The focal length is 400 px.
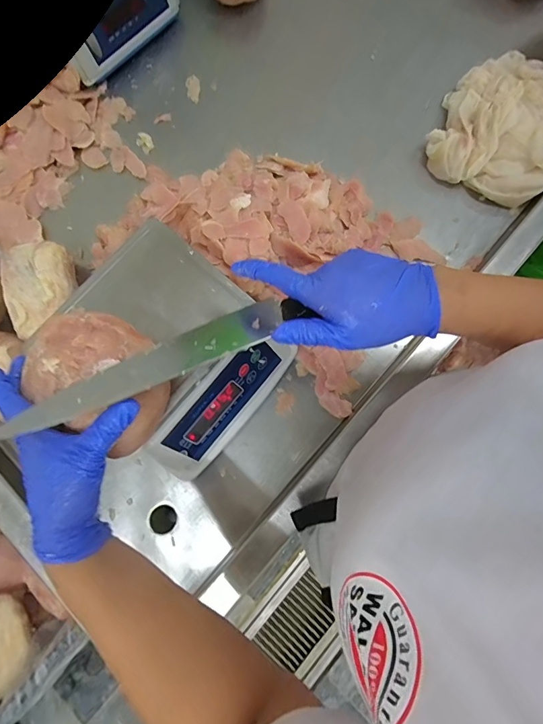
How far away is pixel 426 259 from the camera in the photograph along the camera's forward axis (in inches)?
22.72

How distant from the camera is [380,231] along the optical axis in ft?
1.931

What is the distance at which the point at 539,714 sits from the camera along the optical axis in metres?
0.159

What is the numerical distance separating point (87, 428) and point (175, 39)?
74.0cm

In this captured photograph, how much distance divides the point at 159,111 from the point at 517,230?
1.992 ft

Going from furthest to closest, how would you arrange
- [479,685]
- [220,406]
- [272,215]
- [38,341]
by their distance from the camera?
[272,215]
[220,406]
[38,341]
[479,685]

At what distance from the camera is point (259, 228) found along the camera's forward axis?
53.3cm

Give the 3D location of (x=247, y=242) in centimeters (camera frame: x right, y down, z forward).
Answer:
(-3.4, -16.7, 52.8)

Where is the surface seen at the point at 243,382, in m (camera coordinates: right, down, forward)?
(-0.035, 0.021, 0.495)

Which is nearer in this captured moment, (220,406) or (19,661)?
(220,406)

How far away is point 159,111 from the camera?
2.091 feet

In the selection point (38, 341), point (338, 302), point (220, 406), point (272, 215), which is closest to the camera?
point (338, 302)

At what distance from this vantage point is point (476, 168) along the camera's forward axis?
1.878ft

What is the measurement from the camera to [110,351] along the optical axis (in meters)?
0.347

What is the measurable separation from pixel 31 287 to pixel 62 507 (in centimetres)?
32.2

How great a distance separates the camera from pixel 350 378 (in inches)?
21.95

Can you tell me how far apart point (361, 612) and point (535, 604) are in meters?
0.094

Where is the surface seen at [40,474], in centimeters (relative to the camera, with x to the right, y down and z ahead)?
(-17.9, 8.4, 31.7)

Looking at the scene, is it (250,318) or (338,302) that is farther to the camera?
(250,318)

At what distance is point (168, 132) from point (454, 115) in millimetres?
470

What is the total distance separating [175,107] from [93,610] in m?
0.704

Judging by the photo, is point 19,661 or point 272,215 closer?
point 272,215

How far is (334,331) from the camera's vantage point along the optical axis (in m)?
0.312
